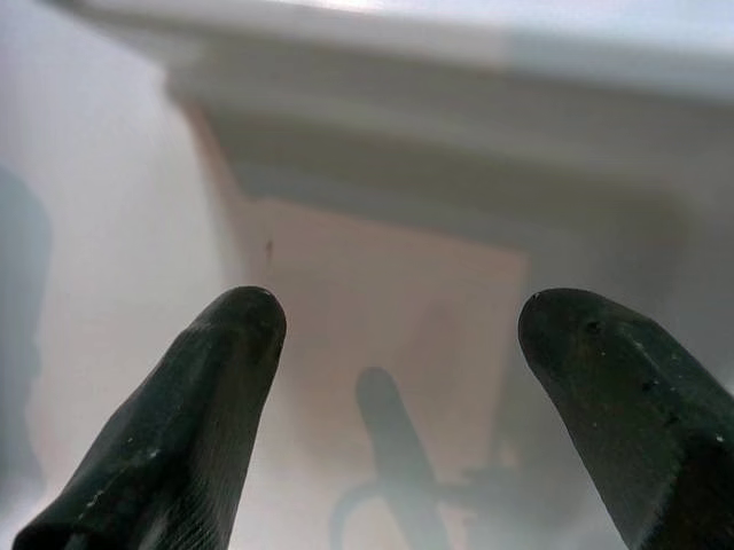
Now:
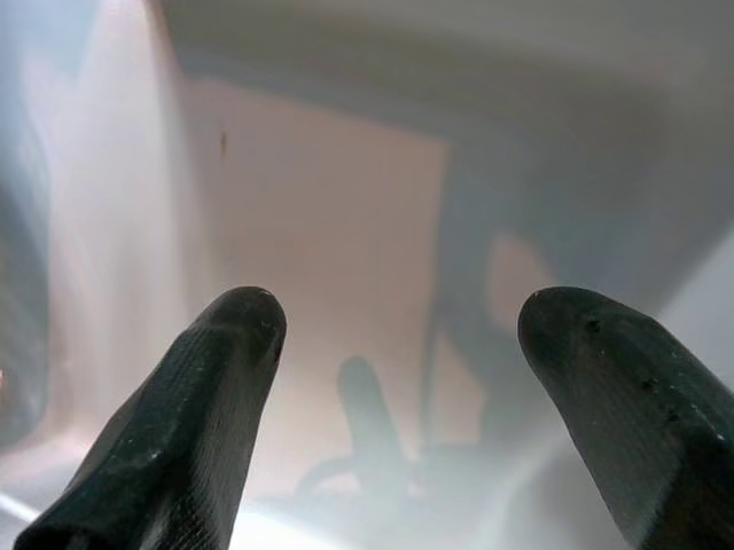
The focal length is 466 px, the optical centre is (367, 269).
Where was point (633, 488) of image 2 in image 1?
on the gripper
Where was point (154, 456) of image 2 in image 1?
on the gripper
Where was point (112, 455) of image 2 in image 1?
on the gripper
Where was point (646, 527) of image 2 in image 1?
on the gripper
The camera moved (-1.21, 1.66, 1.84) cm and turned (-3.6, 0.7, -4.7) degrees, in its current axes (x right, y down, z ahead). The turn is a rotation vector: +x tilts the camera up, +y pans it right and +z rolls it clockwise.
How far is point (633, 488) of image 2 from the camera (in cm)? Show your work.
Match in image 1: it moves with the camera, so can't triangulate
Estimated depth ≈ 6.7 cm
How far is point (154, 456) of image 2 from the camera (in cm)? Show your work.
Match in image 1: it moves with the camera, so can't triangulate
Estimated depth ≈ 5.5 cm
